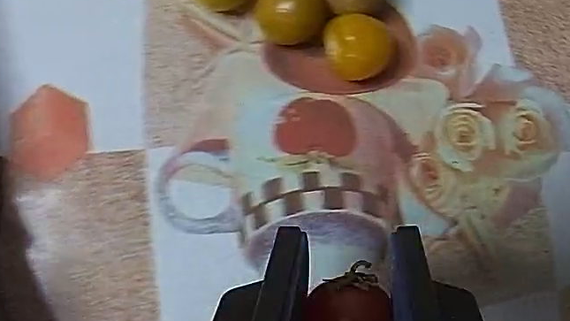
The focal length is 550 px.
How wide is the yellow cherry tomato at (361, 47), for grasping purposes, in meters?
0.022m

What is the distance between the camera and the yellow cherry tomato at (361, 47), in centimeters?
17.0cm

